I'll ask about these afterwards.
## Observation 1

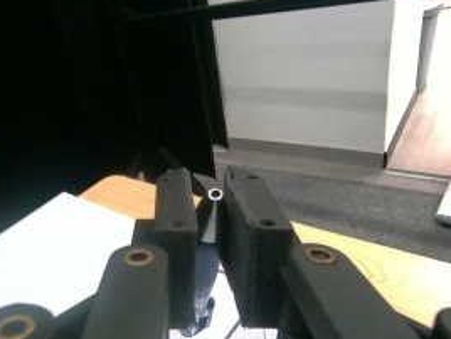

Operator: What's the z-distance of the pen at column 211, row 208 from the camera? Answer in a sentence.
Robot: The distance between the camera and the pen at column 211, row 208 comes out to 0.10 m.
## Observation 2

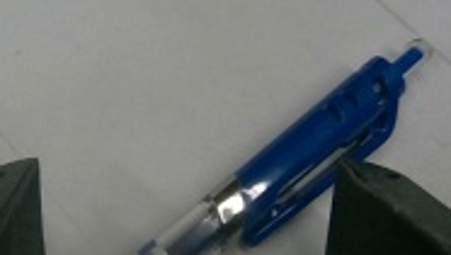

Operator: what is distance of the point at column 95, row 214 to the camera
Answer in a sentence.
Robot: The distance between the lens and the point at column 95, row 214 is 0.11 m.
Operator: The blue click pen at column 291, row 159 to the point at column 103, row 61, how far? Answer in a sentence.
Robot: The distance separating the blue click pen at column 291, row 159 and the point at column 103, row 61 is roughly 0.05 m.
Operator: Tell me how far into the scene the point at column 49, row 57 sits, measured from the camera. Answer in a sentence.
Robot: From the lens, the point at column 49, row 57 is about 0.13 m away.
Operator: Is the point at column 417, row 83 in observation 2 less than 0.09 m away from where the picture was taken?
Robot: No
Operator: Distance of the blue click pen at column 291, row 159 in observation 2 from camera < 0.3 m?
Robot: Yes
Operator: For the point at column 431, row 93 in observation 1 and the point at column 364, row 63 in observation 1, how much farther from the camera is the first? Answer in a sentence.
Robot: The extra depth of the point at column 431, row 93 in observation 1 over the point at column 364, row 63 in observation 1 is 0.75 m.
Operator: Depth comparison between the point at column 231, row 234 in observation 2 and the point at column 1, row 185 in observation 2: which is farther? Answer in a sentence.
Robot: Of the two, the point at column 231, row 234 in observation 2 and the point at column 1, row 185 in observation 2, the farther is the point at column 231, row 234 in observation 2.
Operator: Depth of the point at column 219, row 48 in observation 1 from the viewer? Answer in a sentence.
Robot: The distance between the camera and the point at column 219, row 48 in observation 1 comes out to 1.80 m.
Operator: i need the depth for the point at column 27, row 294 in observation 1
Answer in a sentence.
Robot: The point at column 27, row 294 in observation 1 sits 0.38 m from the camera.
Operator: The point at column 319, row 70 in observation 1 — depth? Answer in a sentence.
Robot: The point at column 319, row 70 in observation 1 lies at roughly 1.61 m from the camera.
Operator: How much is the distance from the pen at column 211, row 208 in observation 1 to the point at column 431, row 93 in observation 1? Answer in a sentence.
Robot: The point at column 431, row 93 in observation 1 lies at a distance from the pen at column 211, row 208 in observation 1 of about 2.49 m.
